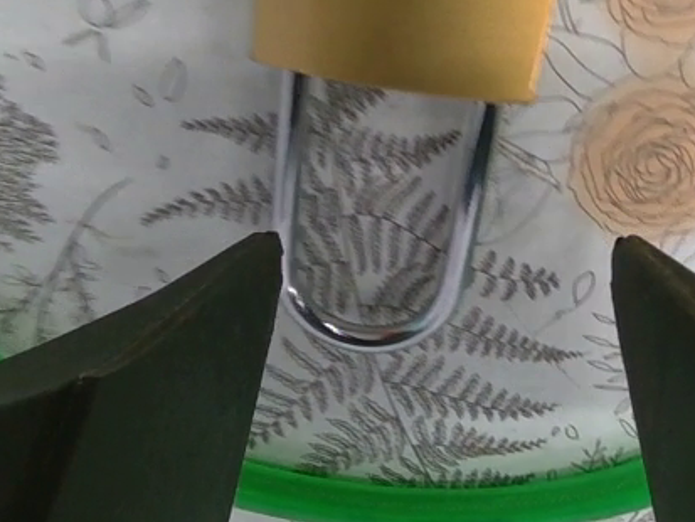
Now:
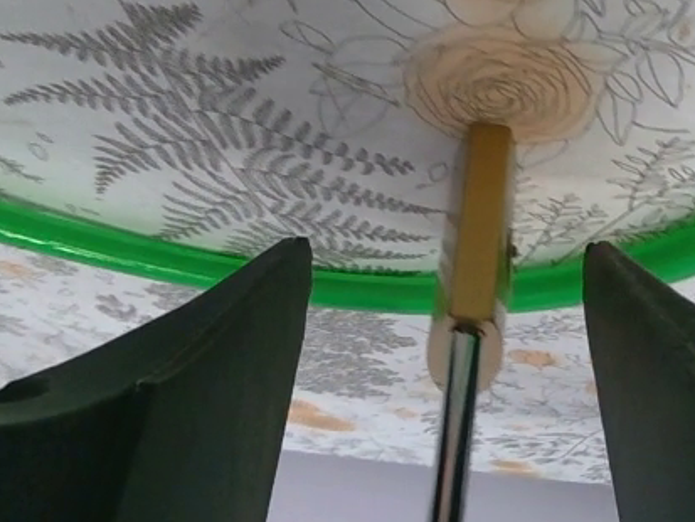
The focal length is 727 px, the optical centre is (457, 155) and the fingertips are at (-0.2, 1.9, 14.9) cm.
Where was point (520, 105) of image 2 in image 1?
[677, 177]
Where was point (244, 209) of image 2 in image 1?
[352, 379]
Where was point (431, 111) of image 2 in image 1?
[590, 195]
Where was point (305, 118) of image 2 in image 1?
[460, 217]
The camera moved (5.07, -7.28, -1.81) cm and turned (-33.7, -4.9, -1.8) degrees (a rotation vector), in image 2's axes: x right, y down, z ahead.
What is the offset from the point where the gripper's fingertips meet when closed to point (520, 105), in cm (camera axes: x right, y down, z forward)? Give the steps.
Same point in image 1: (677, 177)
Lens distortion: small
Without the rotation = (677, 177) rotated by (33.7, 4.9, 1.8) degrees = (802, -296)
Disparity in y = -296 - 105 = -401 px
Pixels from centre = -296 - 155 = -451 px
Depth = (focal length · move down - pixels from centre · move ahead) / disparity = (727 · (-7.28) - (-451) · (-1.81)) / (-401) = (-5292.56 - 816.31) / (-401) = -6108.87 / (-401) = 15.2 cm
Right of the camera = (x - centre x) · depth / focal length = (520 - 457) · 15.2 / 727 = 1.3 cm
Down from the camera = (y - centre y) · depth / focal length = (105 - 155) · 15.2 / 727 = -1.0 cm
From the fingertips = (right, down, depth) - fingertips = (1.3, -1.0, 15.2) - (-0.2, 1.9, 14.9) = (1.5, -2.9, 0.3) cm
Between the fingers? no
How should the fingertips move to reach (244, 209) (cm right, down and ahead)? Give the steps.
Same point in image 1: (352, 379)
Lens distortion: small
Without the rotation = (352, 379) rotated by (33.7, 4.9, 1.8) degrees = (417, -64)
Disparity in y = -64 - 209 = -273 px
Pixels from centre = -64 - 155 = -219 px
Depth = (focal length · move down - pixels from centre · move ahead) / disparity = (727 · (-7.28) - (-219) · (-1.81)) / (-273) = (-5292.56 - 396.39) / (-273) = -5688.95 / (-273) = 20.8 cm
Right of the camera = (x - centre x) · depth / focal length = (244 - 457) · 20.8 / 727 = -6.1 cm
Down from the camera = (y - centre y) · depth / focal length = (209 - 155) · 20.8 / 727 = 1.5 cm
From the fingertips = (right, down, depth) - fingertips = (-6.1, 1.5, 20.8) - (-0.2, 1.9, 14.9) = (-5.9, -0.4, 5.9) cm
Between the fingers? no
